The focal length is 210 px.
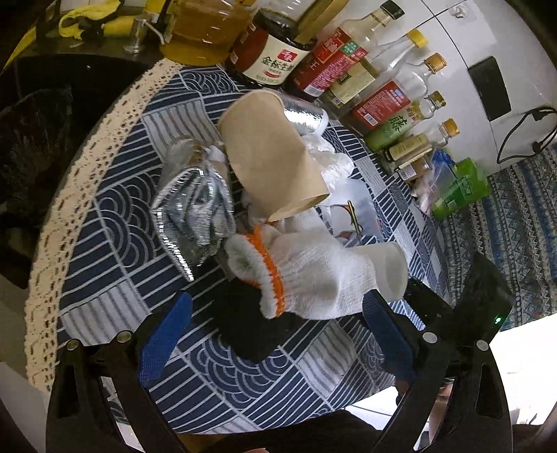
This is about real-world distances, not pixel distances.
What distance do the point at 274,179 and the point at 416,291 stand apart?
0.653ft

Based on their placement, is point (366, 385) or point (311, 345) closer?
point (311, 345)

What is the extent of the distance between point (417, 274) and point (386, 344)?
0.39m

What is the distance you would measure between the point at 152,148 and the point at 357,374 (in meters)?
0.35

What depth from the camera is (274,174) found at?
5.42 inches

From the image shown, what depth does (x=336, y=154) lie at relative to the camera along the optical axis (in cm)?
18.9

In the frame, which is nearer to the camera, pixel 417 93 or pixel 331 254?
pixel 331 254

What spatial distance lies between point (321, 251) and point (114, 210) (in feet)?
0.54

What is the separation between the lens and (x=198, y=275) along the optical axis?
165 millimetres

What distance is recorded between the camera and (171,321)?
0.08m

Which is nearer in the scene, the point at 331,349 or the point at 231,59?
the point at 331,349

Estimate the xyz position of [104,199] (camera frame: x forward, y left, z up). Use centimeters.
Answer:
(13.3, 14.5, 2.8)

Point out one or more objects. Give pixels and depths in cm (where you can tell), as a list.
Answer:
- white knit glove (306,275): 11.6 cm
- crumpled silver foil bag (195,213): 12.8 cm
- black bin bag (31,146)

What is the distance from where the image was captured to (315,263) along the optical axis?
0.12 meters

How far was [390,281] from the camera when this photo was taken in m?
0.16

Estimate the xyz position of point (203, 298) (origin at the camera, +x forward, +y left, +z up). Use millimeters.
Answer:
(161, 62, -53)

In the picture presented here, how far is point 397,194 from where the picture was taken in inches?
16.69

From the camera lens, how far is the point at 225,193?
0.448 ft
